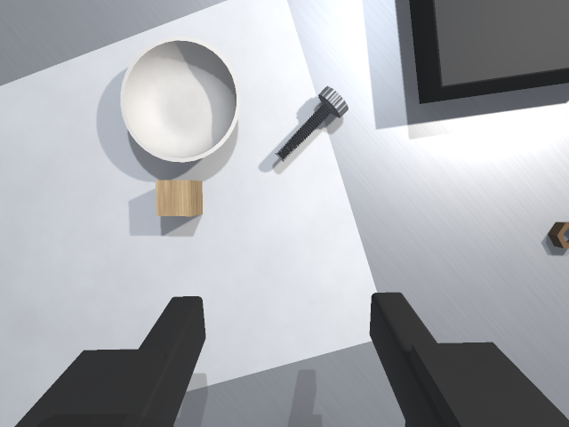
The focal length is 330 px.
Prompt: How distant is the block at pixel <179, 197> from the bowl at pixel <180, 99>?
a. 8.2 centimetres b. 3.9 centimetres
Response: a

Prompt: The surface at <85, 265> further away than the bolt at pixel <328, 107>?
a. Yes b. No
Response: a

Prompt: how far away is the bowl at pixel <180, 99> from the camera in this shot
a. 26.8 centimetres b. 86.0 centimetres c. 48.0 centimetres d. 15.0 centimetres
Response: a

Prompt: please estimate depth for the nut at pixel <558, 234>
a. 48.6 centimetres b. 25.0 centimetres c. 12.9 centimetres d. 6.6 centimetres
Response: b

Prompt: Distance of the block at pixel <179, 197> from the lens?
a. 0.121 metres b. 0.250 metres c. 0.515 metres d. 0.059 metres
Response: b

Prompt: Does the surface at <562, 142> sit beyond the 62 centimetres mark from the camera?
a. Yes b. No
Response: b

